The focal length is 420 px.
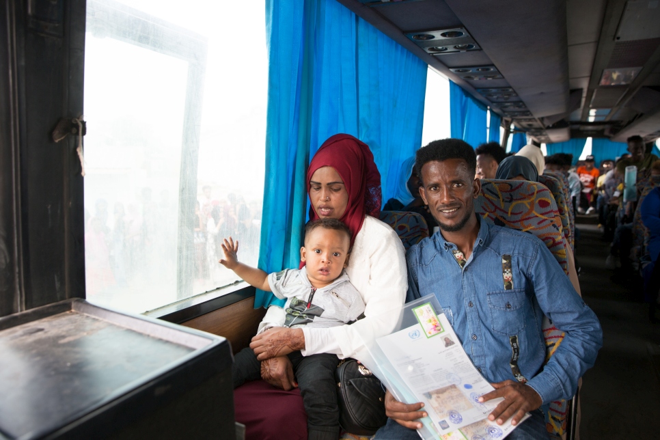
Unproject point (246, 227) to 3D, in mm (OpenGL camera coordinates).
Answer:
(-426, -36, -2141)

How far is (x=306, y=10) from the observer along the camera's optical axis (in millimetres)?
2152

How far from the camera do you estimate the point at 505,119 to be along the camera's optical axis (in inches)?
313

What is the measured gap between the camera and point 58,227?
1189mm

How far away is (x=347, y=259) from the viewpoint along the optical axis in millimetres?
1996

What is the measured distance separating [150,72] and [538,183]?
1.73m

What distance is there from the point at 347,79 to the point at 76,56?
158cm

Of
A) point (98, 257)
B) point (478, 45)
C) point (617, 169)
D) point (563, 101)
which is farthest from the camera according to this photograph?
point (617, 169)

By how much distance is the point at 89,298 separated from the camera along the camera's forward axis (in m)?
1.49

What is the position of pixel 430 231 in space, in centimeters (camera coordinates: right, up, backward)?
(76, -9, -318)

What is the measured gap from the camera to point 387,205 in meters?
3.22

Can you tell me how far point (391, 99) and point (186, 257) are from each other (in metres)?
2.05

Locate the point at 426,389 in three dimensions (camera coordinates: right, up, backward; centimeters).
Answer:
(33, -58, -144)

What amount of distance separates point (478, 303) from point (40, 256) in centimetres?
150

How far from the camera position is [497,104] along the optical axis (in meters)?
6.31

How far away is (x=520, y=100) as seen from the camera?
5961mm

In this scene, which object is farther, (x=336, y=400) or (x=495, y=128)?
(x=495, y=128)

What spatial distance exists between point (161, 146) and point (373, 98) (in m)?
1.55

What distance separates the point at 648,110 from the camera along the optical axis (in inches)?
289

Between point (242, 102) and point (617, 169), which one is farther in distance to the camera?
point (617, 169)

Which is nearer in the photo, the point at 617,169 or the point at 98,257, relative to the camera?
the point at 98,257

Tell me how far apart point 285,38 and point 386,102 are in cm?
127

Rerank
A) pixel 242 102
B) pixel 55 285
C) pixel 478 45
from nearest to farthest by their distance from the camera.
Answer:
pixel 55 285, pixel 242 102, pixel 478 45
